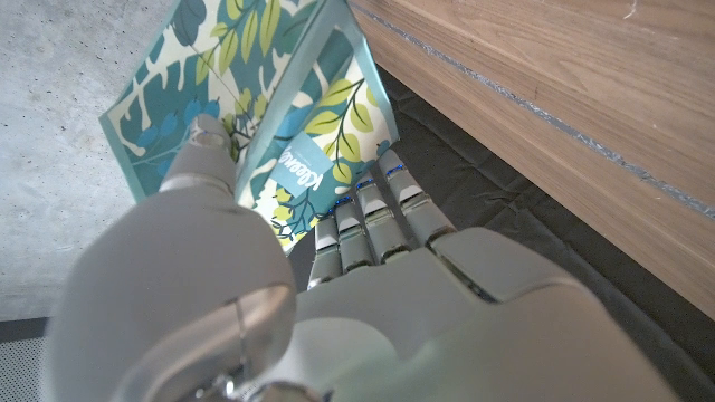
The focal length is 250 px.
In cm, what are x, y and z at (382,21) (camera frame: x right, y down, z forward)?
(6.4, -35.5, 52.2)

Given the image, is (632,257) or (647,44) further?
(632,257)

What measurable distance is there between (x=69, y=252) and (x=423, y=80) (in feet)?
4.447

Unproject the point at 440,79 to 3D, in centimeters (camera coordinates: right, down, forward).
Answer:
(18.1, -23.8, 50.9)

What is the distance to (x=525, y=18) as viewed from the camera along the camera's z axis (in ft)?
0.771

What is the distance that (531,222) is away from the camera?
1.738 ft

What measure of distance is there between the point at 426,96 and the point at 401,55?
13.4 centimetres

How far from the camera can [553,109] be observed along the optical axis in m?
0.303

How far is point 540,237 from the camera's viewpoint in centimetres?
51.7

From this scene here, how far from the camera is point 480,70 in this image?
0.363 metres

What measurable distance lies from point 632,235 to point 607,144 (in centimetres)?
20.5

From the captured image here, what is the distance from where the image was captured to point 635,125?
22.9cm

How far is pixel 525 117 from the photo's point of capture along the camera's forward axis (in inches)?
14.39

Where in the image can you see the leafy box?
(279,145)

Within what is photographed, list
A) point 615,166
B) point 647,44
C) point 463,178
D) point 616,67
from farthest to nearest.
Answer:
point 463,178 > point 615,166 > point 616,67 > point 647,44

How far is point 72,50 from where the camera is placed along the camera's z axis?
2.011 feet

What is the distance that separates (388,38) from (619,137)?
467 millimetres

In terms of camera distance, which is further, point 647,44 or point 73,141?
point 73,141
